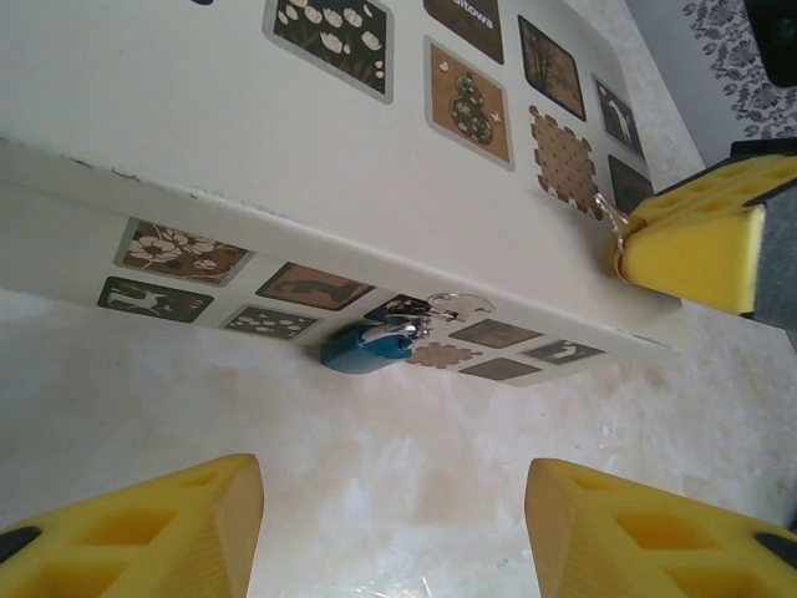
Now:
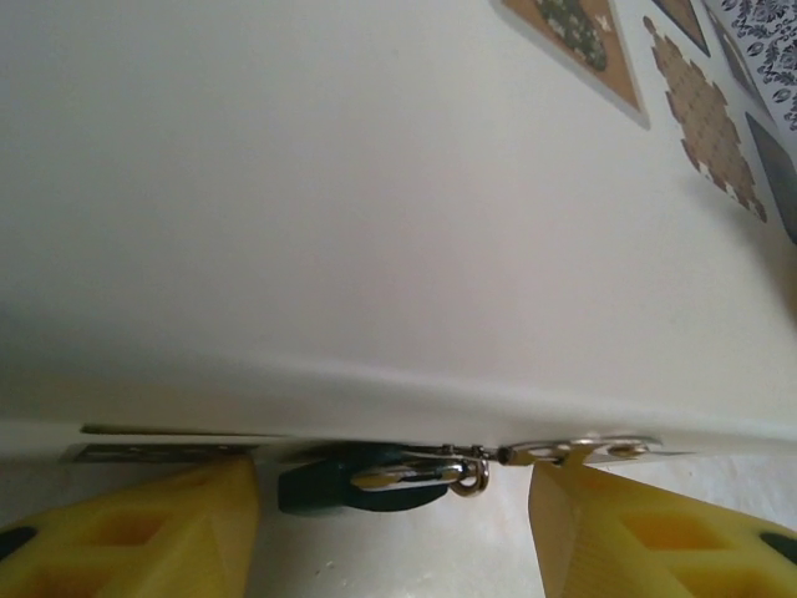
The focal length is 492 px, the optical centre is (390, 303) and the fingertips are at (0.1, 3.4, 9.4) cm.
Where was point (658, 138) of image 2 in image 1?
[520, 176]
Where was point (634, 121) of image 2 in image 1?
[504, 168]
